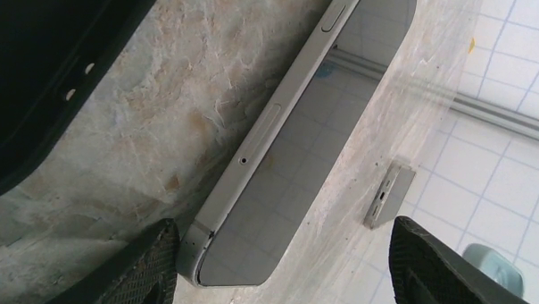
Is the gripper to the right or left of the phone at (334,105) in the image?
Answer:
Left
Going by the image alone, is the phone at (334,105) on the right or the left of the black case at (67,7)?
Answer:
Right
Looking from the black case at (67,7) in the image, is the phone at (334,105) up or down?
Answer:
Down
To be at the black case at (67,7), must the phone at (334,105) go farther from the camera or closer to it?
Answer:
Closer
